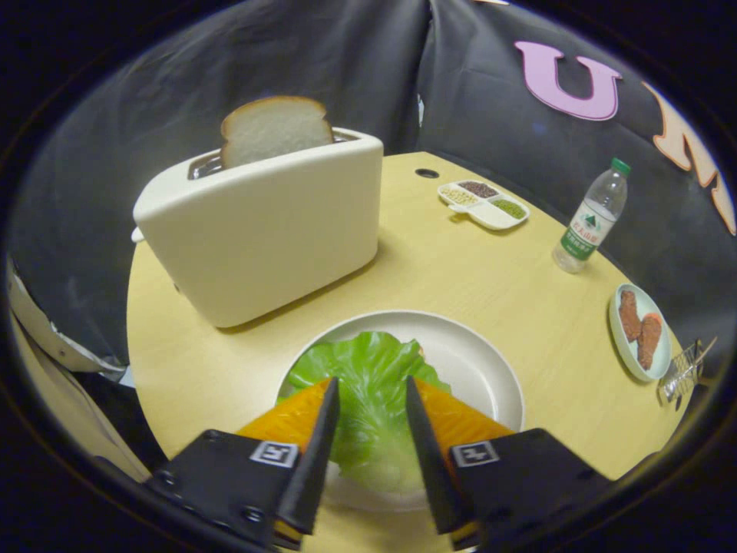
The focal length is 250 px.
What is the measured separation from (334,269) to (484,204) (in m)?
0.314

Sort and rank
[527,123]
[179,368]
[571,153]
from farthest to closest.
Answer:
[527,123], [571,153], [179,368]

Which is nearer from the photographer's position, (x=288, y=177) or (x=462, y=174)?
(x=288, y=177)

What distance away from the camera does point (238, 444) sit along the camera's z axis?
58mm

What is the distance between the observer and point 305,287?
257 millimetres

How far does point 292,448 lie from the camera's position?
6.2 centimetres

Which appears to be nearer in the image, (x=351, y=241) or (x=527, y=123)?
(x=351, y=241)

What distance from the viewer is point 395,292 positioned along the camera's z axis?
0.286 meters

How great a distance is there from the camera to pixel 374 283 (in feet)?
0.964

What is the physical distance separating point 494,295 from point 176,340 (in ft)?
1.283

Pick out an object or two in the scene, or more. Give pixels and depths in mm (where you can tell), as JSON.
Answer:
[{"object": "compartment dish", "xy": [484, 203], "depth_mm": 406}, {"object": "white plate", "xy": [483, 361], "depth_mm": 195}, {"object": "water bottle", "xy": [590, 219]}, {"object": "cream toaster", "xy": [260, 230], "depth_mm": 176}]

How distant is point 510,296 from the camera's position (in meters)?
0.285

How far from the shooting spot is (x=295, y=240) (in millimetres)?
204

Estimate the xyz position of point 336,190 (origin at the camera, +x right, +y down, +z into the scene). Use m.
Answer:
(-0.026, -0.079, 0.190)

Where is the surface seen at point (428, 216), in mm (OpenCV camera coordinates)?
(98, -113, 394)

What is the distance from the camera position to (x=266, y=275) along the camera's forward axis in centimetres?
21.3

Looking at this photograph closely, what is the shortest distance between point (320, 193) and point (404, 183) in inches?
13.70

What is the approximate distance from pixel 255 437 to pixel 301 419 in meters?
0.025
